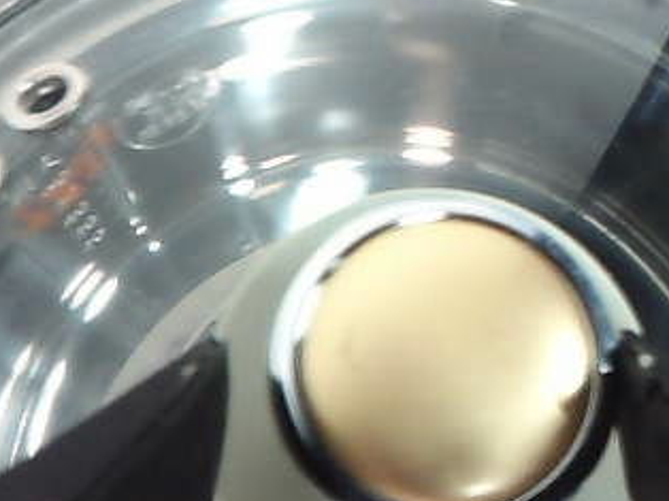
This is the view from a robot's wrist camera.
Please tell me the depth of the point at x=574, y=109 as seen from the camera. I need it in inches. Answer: 9.3in
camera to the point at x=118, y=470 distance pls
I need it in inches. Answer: 3.9in
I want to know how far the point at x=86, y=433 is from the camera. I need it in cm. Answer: 10.5cm
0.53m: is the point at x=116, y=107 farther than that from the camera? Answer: No
